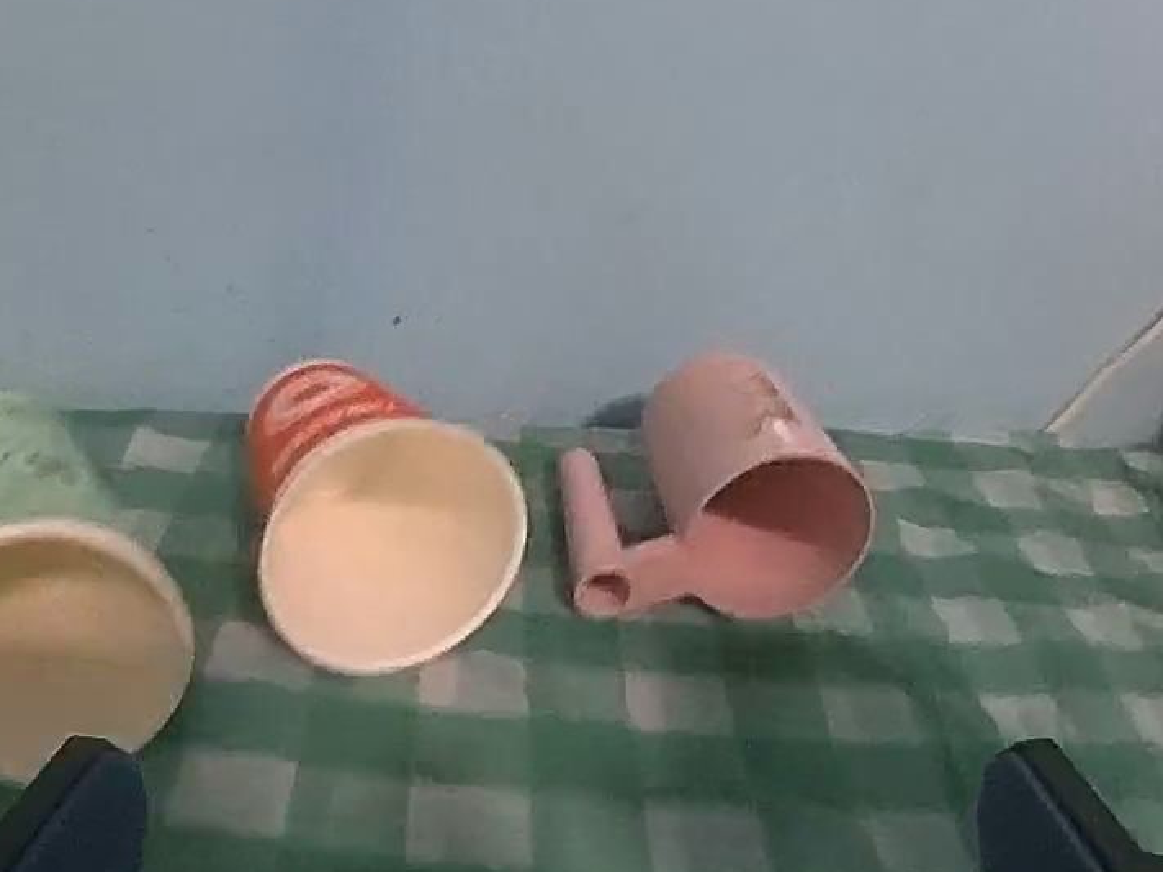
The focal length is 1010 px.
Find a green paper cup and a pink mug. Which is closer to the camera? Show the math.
Green paper cup: pixel (40, 629), depth ≈ 28.8 cm
Pink mug: pixel (767, 503), depth ≈ 40.3 cm
Comparison: 28.8 < 40.3
Answer: green paper cup
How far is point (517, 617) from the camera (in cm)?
36.1
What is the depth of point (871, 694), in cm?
34.6
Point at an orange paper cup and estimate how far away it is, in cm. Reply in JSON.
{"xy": [395, 517], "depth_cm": 35.0}
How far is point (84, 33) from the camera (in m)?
0.36
